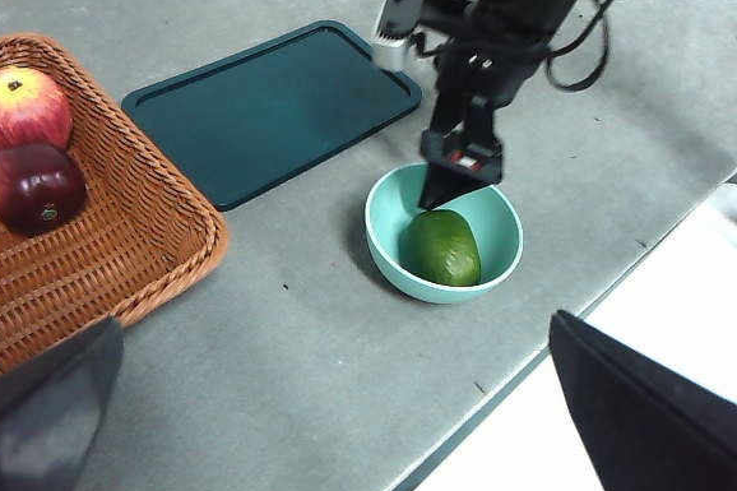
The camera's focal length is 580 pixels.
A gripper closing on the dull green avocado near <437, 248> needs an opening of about 6cm.
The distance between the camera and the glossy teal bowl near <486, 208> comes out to 47cm.
